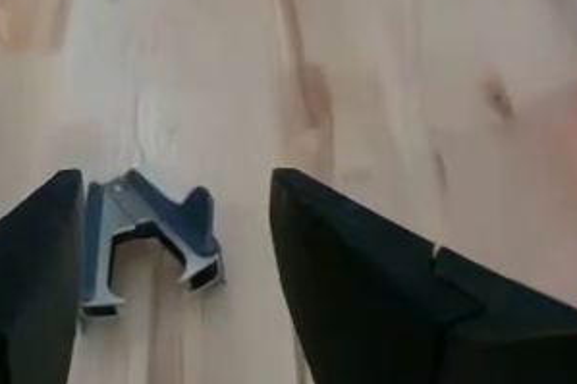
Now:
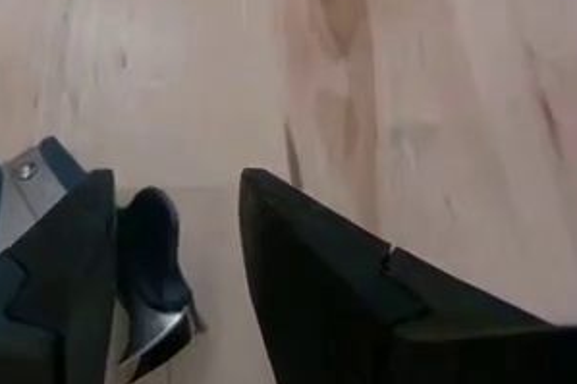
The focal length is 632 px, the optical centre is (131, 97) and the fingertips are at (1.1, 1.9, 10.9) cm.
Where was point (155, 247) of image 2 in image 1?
[203, 216]
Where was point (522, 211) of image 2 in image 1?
[420, 223]
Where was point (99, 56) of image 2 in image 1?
[158, 127]
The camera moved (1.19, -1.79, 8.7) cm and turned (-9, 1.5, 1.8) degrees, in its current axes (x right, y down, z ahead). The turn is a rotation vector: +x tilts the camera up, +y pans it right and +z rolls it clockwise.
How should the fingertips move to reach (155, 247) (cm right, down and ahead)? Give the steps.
In image 1: (203, 216)
Lens distortion: small
Corrected for the turn = (203, 216) rotated by (9, -1.5, -1.8) degrees = (187, 113)
Disparity in y = 113 - 247 = -134 px
Pixels from centre = 113 - 97 = 16 px
Depth = (focal length * move down - pixels from centre * move ahead) / disparity = (632 * (-1.79) - 16 * 8.7) / (-134) = (-1131.28 - 139.2) / (-134) = -1270.48 / (-134) = 9.5 cm
Right of the camera = (x - centre x) * depth / focal length = (155 - 131) * 9.5 / 632 = 0.4 cm
Down from the camera = (y - centre y) * depth / focal length = (247 - 97) * 9.5 / 632 = 2.3 cm
From the fingertips = (right, down, depth) - fingertips = (0.4, 2.3, 9.5) - (1.1, 1.9, 10.9) = (-0.7, 0.4, -1.4) cm
Between the fingers? yes
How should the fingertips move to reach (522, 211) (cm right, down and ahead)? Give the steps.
In image 1: (420, 223)
Lens distortion: small
Corrected for the turn = (420, 223) rotated by (9, -1.5, -1.8) degrees = (398, 113)
Disparity in x = 398 - 522 = -124 px
Pixels from centre = 398 - 131 = 267 px
Depth = (focal length * move right - pixels from centre * move ahead) / disparity = (632 * 1.19 - 267 * 8.7) / (-124) = (752.08 - 2322.9) / (-124) = -1570.82 / (-124) = 12.7 cm
Right of the camera = (x - centre x) * depth / focal length = (522 - 131) * 12.7 / 632 = 7.9 cm
Down from the camera = (y - centre y) * depth / focal length = (211 - 97) * 12.7 / 632 = 2.3 cm
From the fingertips = (right, down, depth) - fingertips = (7.9, 2.3, 12.7) - (1.1, 1.9, 10.9) = (6.8, 0.4, 1.8) cm
Between the fingers? no
